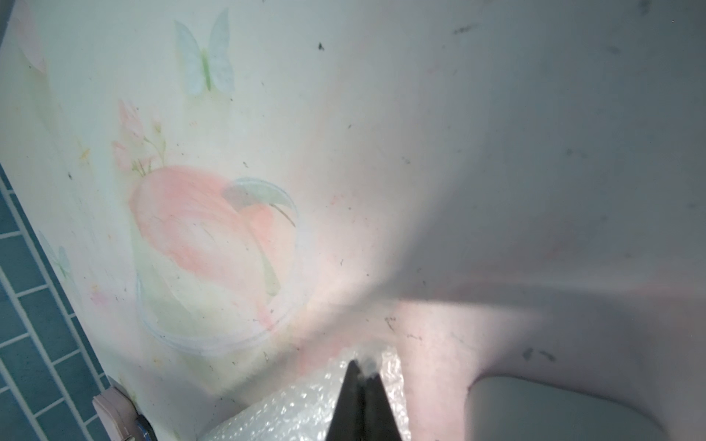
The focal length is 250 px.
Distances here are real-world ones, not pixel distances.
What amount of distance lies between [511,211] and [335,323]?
96mm

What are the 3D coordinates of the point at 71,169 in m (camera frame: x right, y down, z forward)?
(-0.291, -0.053, 0.255)

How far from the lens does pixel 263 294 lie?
156 millimetres

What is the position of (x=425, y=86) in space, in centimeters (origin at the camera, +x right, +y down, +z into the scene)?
(2.5, -4.4, 8.4)

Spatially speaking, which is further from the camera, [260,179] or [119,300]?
[119,300]

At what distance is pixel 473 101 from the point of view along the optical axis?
79 mm

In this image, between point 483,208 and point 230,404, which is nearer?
point 483,208

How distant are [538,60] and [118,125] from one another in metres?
0.260

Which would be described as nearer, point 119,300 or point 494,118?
point 494,118

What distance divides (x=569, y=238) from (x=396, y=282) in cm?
6.1

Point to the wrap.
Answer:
(298,412)

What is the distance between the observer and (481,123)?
0.079m

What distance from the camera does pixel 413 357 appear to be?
0.378 feet

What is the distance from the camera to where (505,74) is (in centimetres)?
7.3

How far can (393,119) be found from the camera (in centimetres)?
9.2

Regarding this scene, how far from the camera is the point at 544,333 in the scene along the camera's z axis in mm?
87

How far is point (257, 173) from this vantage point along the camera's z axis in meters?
0.131

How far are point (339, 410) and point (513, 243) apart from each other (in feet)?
0.241
